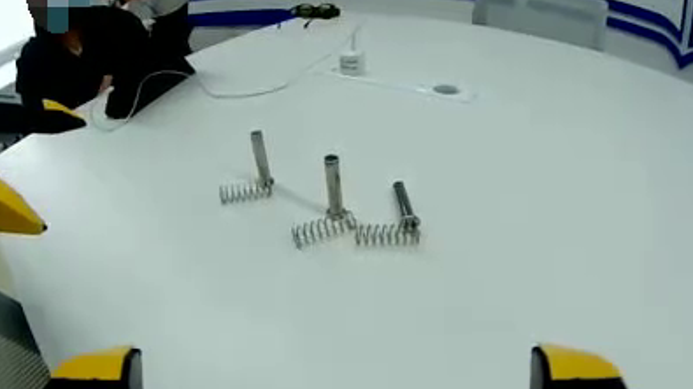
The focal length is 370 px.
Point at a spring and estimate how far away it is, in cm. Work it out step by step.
Pixel: (314, 232)
Edge pixels: (293, 239), (353, 219)
Size in pixels = √((353 - 293)² + (239 - 219)²) = 63 px
True size ≈ 5.4 cm
Depth = focal length · true size / size in pixels = 370 · 5.4 / 63 = 31.7 cm
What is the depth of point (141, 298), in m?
0.251
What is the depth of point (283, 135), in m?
0.458
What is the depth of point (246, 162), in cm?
41.1
